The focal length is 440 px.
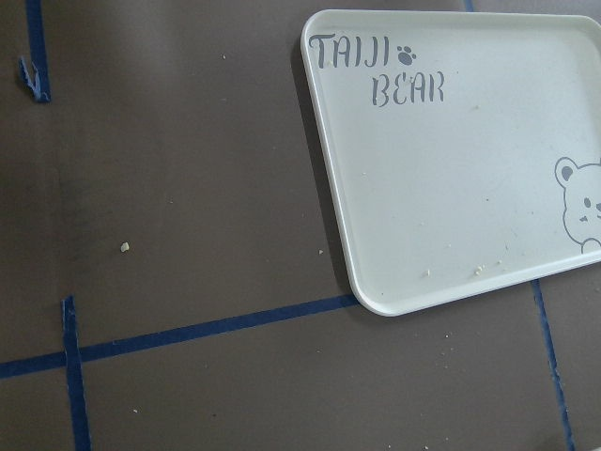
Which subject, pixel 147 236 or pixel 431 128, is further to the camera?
pixel 431 128

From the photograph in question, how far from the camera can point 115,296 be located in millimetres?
298

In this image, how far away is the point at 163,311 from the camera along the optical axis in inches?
12.06

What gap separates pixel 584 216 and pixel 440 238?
7.15 inches

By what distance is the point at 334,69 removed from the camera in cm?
37.9

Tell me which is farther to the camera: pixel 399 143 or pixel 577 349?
pixel 577 349

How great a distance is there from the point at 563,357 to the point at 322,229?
0.27 m

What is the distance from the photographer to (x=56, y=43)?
310 millimetres

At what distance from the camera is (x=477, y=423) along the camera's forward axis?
0.38 m

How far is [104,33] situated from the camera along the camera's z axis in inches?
12.69

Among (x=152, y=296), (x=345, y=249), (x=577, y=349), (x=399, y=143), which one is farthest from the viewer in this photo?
(x=577, y=349)

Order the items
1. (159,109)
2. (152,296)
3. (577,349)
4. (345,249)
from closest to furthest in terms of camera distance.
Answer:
(152,296)
(159,109)
(345,249)
(577,349)

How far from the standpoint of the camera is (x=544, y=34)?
46.8cm

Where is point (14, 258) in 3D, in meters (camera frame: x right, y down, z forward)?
(-0.186, 0.020, 0.282)

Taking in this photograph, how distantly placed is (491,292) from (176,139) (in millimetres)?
305

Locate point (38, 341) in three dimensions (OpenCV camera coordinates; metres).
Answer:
(-0.168, 0.073, 0.280)

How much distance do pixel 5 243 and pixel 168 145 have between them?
125mm

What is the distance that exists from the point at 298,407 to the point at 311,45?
0.29 meters

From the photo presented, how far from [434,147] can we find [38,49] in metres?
0.33

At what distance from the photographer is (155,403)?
0.30 metres

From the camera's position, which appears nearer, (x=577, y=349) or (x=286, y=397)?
(x=286, y=397)

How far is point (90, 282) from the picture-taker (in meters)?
0.29

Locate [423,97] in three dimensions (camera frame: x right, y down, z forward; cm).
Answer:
(11.3, -12.2, 40.6)
